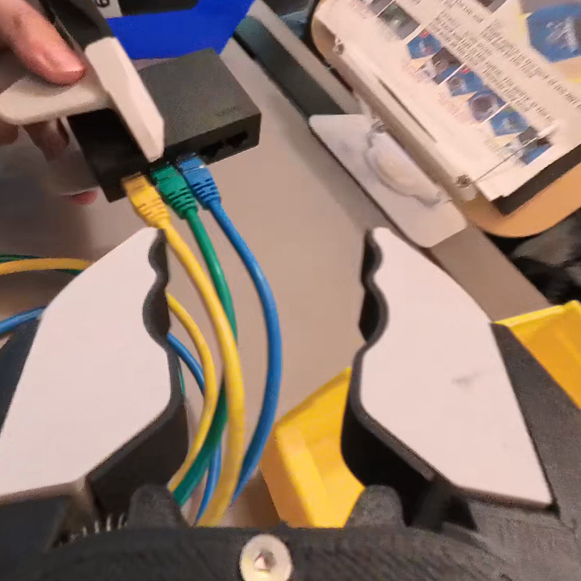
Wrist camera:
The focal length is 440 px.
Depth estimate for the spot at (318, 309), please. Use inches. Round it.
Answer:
14 inches
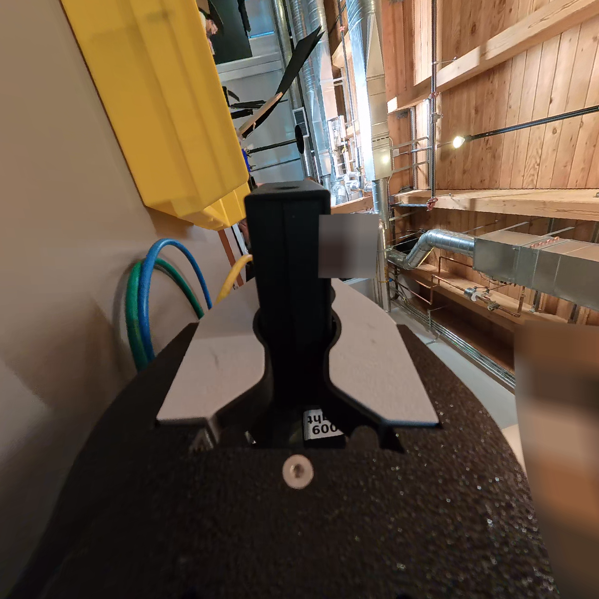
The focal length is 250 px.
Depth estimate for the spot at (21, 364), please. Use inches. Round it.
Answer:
4 inches
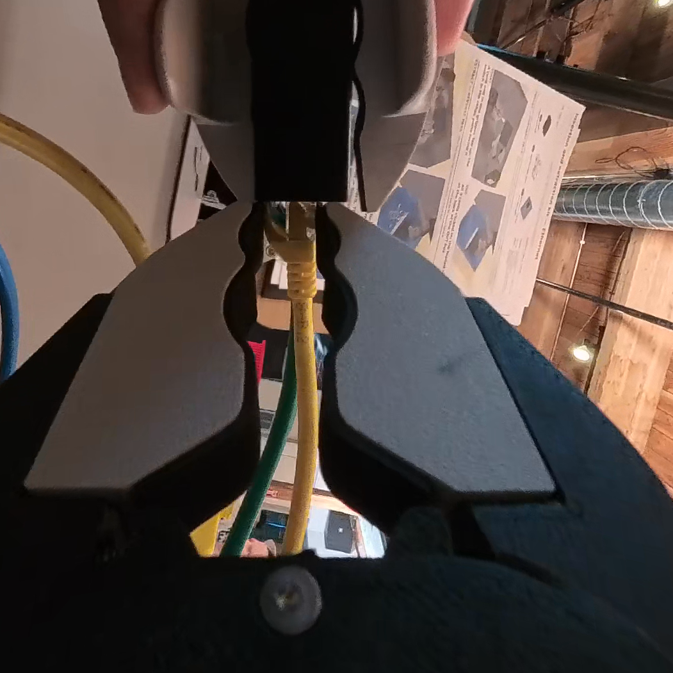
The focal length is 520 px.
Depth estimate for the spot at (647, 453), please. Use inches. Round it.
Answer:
146 inches
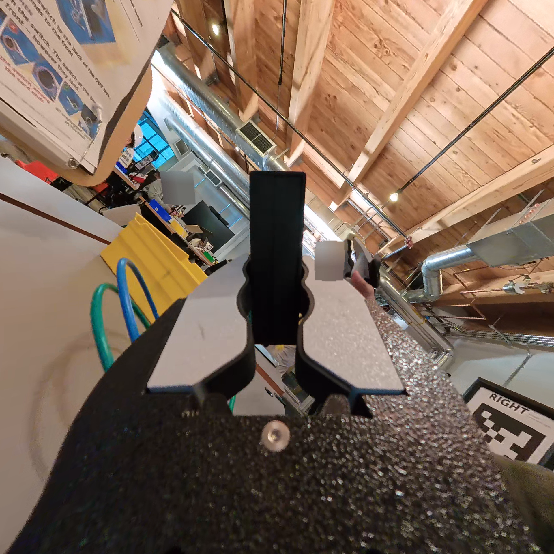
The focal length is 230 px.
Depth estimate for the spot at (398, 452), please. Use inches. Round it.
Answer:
2 inches
